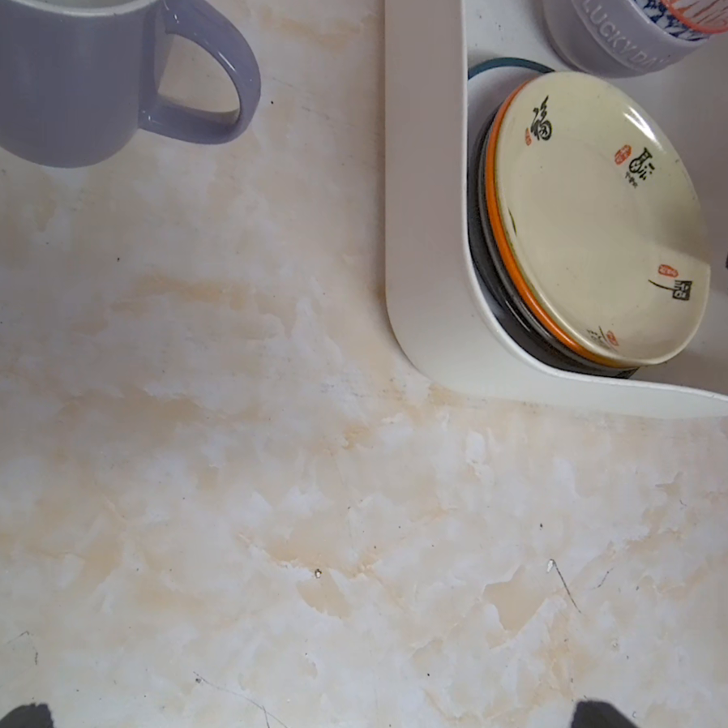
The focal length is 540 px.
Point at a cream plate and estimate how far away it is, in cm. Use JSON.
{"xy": [598, 200], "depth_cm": 31.2}
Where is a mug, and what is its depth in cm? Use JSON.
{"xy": [52, 58], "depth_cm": 16.2}
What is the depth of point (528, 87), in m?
0.282
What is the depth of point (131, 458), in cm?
22.5
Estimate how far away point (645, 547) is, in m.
0.339
